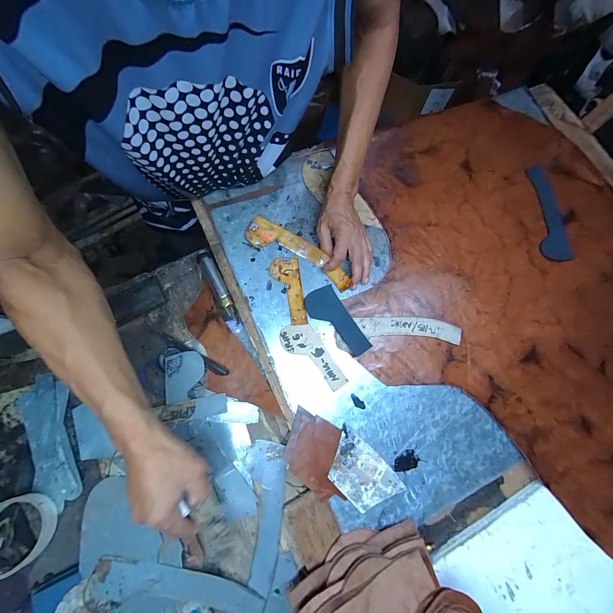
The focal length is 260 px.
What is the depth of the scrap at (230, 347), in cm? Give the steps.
Opposite edges: (202, 285), (284, 418)
Physical span parallel to the image plane ≈ 25.3 cm
Span in the image = √((284 − 202)² + (418 − 285)²) = 156 px
Distance from the camera = focal length × physical span / span in the image = 260 × 25.3 / 156 = 42.2 cm
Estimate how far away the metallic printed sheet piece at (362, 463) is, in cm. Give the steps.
Opposite edges: (342, 426), (406, 489)
Physical span parallel to the image plane ≈ 13.0 cm
Span in the image = √((406 − 342)² + (489 − 426)²) = 90 px
Distance from the camera = focal length × physical span / span in the image = 260 × 13.0 / 90 = 37.6 cm
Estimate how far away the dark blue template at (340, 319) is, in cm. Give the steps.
Opposite edges: (313, 290), (358, 356)
Physical span parallel to the image plane ≈ 13.1 cm
Span in the image = √((358 − 313)² + (356 − 290)²) = 80 px
Distance from the camera = focal length × physical span / span in the image = 260 × 13.1 / 80 = 42.6 cm
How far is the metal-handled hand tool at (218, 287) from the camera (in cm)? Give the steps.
Opposite edges: (201, 252), (237, 332)
Physical span parallel to the image plane ≈ 14.7 cm
Span in the image = √((237 − 201)² + (332 − 252)²) = 88 px
Distance from the camera = focal length × physical span / span in the image = 260 × 14.7 / 88 = 43.4 cm
